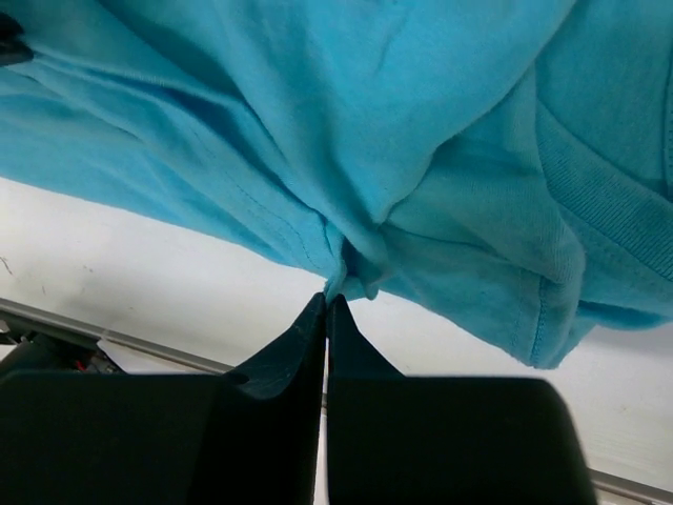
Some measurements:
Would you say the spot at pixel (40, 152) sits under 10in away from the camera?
yes

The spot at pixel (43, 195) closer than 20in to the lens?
yes

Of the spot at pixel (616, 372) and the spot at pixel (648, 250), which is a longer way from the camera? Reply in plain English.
Between the spot at pixel (616, 372) and the spot at pixel (648, 250), the one lying at greater depth is the spot at pixel (616, 372).

